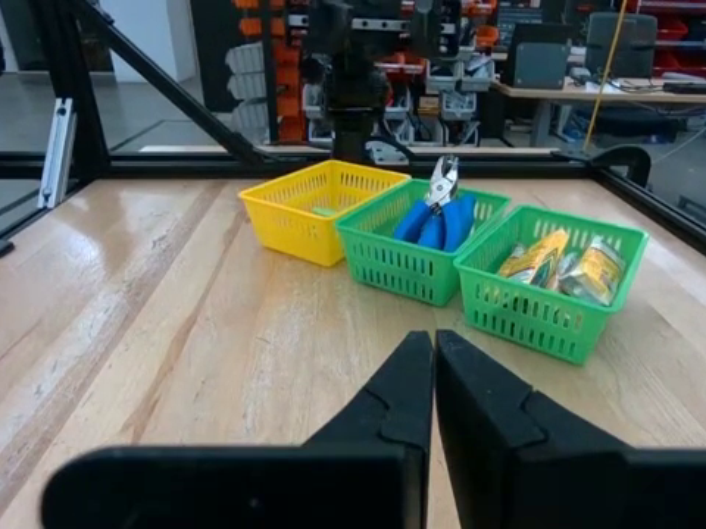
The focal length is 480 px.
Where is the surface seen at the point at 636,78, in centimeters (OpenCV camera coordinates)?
(151.1, -99.4, 243.6)

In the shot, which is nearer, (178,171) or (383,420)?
(383,420)

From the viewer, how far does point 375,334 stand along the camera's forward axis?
35.9 centimetres

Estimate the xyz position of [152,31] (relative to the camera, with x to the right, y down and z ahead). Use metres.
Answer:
(-1.627, -1.899, 3.991)

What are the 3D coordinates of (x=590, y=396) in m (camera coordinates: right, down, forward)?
(0.153, 0.085, 0.295)

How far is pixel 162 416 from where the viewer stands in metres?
0.289

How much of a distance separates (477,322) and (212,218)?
34.4 centimetres

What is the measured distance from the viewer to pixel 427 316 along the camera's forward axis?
1.239 feet

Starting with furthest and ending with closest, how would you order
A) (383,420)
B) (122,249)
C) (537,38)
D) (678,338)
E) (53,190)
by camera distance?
(537,38)
(53,190)
(122,249)
(678,338)
(383,420)

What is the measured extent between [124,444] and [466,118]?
2107 millimetres

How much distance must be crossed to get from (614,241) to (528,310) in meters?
0.136

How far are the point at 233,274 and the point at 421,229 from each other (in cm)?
17.6

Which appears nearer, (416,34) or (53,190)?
(416,34)

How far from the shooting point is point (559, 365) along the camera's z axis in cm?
32.1

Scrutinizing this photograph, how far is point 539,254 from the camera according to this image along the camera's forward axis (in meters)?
0.355

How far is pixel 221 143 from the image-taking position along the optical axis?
0.693 meters

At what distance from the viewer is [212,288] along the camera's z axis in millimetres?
423

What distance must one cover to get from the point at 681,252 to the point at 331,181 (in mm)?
393

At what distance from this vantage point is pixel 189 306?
397mm

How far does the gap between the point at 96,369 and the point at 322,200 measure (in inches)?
12.24

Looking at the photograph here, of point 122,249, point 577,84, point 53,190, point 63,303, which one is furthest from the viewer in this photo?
point 577,84

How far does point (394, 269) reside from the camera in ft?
1.258

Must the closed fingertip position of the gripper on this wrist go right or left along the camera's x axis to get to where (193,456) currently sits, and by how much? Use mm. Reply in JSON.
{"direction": "left", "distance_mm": 30}

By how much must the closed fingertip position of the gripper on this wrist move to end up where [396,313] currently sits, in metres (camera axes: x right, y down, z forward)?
(0.017, 0.020, 0.275)

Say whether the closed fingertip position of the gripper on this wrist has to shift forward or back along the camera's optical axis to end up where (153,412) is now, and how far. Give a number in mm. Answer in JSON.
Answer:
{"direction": "forward", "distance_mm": 184}

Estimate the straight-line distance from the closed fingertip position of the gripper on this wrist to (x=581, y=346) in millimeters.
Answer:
242

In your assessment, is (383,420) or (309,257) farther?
(309,257)
